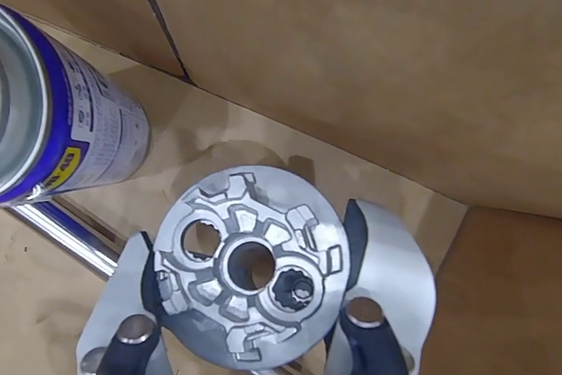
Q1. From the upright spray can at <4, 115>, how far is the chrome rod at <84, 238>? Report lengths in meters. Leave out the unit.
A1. 0.102

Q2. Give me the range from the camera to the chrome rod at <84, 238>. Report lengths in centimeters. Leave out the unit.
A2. 16.5

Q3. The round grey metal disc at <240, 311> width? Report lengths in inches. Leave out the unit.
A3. 2.1

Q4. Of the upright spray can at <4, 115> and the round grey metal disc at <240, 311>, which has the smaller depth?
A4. upright spray can

